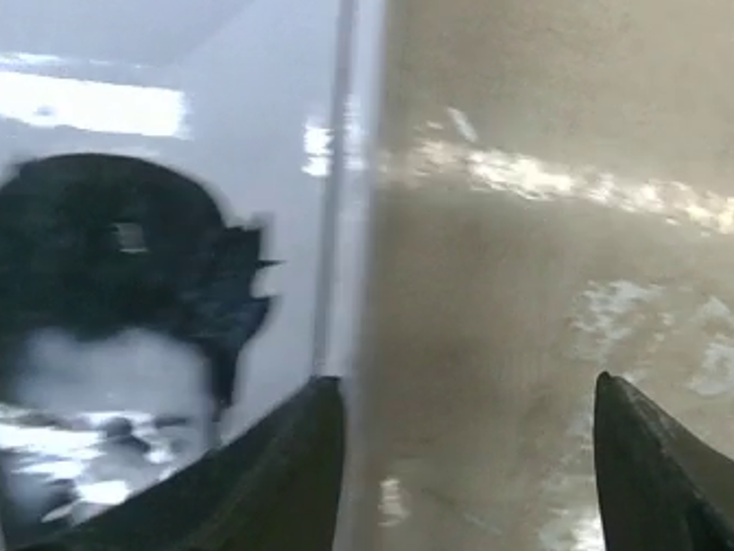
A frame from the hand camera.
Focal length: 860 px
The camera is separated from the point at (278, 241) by 15.7 centimeters.
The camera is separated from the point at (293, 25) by 15.5 centimeters.
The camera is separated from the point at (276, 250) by 15.7 centimeters.
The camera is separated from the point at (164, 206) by 15.8 centimeters.
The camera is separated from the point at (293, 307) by 15.7 centimeters.
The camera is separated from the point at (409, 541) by 21.8 centimeters.
